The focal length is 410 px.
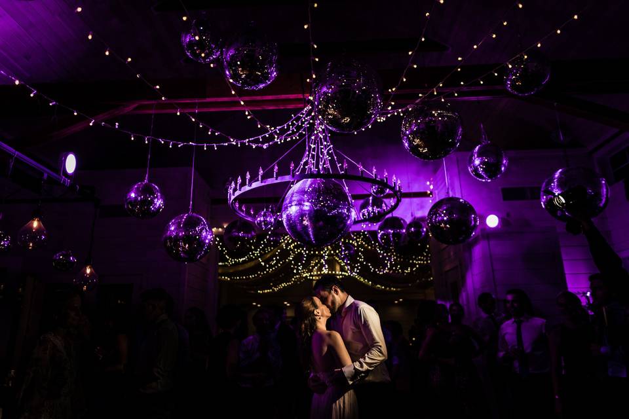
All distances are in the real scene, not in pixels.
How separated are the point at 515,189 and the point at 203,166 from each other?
20.7ft

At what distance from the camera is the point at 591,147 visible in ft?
24.6

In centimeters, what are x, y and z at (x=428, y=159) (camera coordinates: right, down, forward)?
(78, -34, 278)

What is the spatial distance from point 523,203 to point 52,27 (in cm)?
774

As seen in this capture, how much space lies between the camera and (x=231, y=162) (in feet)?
29.2

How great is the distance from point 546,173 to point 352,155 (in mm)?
3777

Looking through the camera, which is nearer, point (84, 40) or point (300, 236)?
point (300, 236)

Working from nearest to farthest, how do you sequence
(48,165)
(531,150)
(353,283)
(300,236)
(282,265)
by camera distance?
1. (300,236)
2. (48,165)
3. (531,150)
4. (282,265)
5. (353,283)

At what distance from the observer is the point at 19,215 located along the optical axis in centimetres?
807

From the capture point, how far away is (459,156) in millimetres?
7875

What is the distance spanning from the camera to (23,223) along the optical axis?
798cm

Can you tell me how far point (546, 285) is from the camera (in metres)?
6.49

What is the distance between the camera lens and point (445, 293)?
28.5 ft

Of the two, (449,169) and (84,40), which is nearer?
(84,40)

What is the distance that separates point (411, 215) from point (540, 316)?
11.9 feet

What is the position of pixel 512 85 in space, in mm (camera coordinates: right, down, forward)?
(1585, -993, 3275)

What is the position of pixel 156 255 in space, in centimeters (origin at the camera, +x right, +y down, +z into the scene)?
(-299, 87, 775)

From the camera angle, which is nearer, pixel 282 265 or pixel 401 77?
pixel 401 77

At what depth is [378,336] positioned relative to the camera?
2703mm

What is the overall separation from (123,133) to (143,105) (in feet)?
7.78

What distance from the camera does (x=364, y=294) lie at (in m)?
15.6

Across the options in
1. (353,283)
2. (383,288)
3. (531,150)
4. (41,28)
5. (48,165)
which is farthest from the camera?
(353,283)

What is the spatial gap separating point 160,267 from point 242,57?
6005mm
